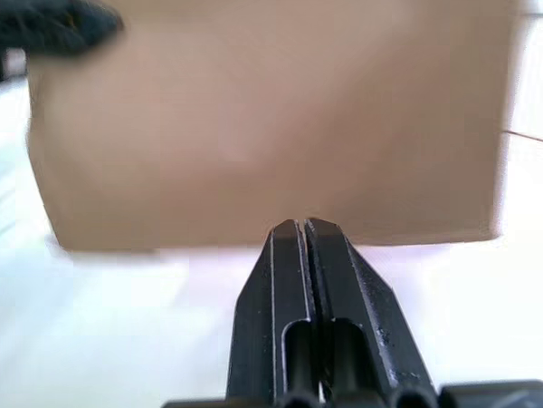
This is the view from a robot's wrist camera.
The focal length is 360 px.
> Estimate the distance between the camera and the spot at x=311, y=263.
7.5 cm
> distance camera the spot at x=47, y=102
15.2 cm
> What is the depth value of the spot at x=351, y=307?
6.3 cm
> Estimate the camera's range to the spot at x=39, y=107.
15.2 cm
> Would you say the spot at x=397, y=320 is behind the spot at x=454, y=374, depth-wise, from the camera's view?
no
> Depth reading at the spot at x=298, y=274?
7.0 cm
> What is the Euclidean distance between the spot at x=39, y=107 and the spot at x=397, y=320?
16.3 cm
